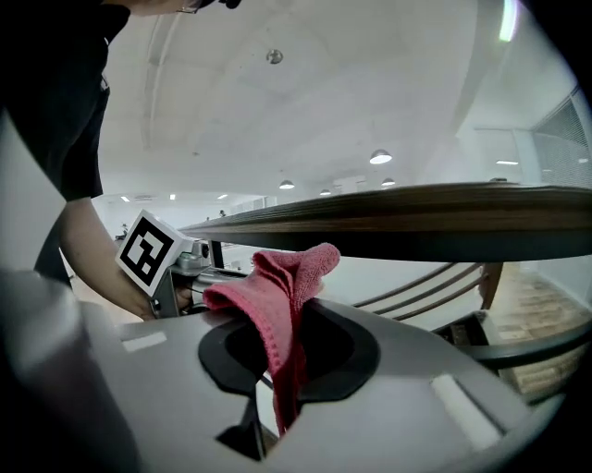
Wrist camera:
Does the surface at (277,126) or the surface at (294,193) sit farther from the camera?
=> the surface at (294,193)
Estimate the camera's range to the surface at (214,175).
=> around 12.9 feet
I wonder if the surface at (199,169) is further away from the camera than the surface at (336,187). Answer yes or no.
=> no
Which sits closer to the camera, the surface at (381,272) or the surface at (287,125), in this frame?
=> the surface at (381,272)
